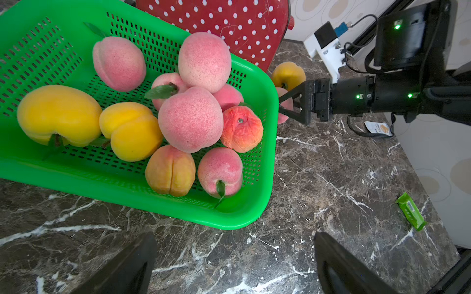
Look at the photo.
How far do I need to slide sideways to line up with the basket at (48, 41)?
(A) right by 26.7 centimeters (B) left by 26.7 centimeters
B

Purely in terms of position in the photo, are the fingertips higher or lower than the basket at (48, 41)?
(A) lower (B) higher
A

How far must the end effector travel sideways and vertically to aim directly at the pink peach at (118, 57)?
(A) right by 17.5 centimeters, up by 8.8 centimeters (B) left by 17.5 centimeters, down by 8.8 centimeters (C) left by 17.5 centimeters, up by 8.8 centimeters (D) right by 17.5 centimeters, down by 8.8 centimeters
C

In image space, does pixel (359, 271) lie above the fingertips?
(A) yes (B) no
B

